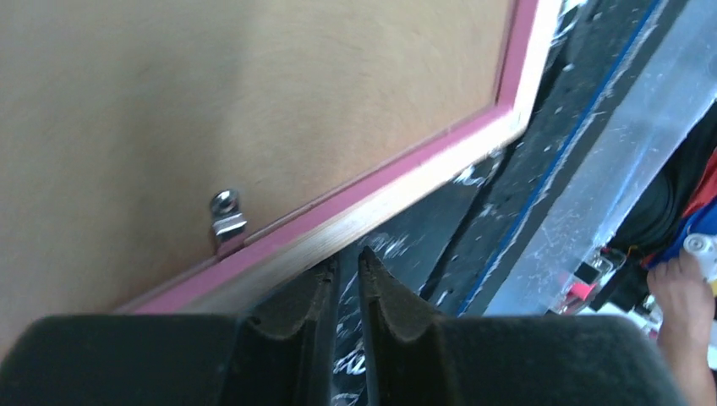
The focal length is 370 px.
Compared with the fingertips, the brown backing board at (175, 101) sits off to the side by 1.5 in to the left.
